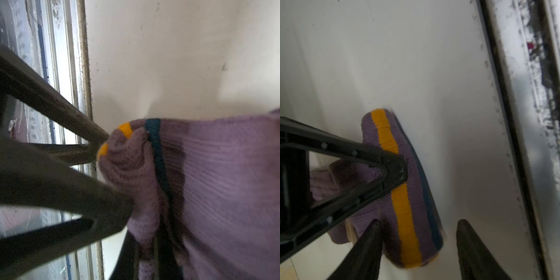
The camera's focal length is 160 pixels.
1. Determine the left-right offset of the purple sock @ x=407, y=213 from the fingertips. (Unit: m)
Left by 0.007 m.
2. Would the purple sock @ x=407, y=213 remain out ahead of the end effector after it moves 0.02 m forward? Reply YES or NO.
NO.
